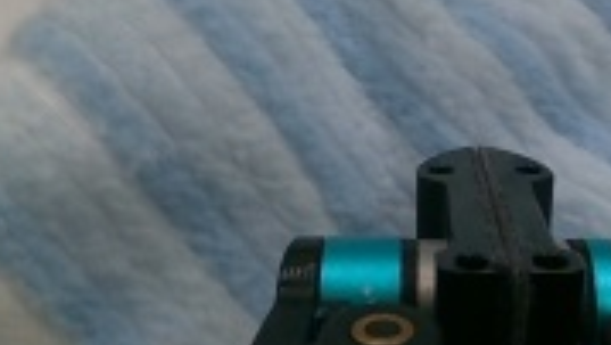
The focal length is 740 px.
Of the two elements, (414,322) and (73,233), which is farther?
(73,233)

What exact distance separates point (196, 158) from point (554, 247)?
6.2 centimetres

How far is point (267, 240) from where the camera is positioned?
0.374ft

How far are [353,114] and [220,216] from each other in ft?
0.088

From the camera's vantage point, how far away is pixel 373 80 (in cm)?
12.4

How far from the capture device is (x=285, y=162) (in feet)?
0.390

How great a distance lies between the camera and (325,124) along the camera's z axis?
0.121 metres

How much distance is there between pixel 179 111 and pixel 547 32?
0.064 m

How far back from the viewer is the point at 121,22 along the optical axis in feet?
0.424

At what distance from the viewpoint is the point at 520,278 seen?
75mm

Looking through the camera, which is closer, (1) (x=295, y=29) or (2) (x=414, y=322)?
(2) (x=414, y=322)

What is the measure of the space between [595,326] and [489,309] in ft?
0.042

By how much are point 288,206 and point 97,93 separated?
0.119 ft

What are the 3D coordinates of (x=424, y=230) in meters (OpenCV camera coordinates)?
(0.016, 0.007, 0.094)

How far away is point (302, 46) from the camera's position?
0.127 meters

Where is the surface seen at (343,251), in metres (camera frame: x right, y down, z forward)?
(0.005, 0.009, 0.085)

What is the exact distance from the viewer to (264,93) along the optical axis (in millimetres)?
123

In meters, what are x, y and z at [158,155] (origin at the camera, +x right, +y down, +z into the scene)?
(-0.022, -0.003, 0.120)

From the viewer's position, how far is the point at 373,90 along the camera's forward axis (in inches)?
4.85

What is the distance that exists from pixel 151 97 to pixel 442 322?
6.7cm
